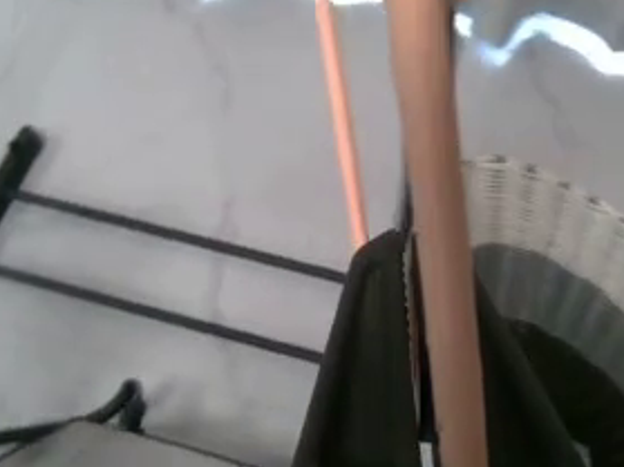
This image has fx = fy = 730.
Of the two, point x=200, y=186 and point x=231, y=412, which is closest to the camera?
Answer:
Point x=231, y=412.
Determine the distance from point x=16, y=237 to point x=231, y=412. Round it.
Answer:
0.5 metres.
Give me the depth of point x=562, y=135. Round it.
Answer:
1.3 metres.
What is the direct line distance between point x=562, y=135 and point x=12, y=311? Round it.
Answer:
1.0 metres.
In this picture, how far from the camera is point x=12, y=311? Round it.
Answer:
1.2 metres.
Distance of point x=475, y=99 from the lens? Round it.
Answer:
1.4 metres.
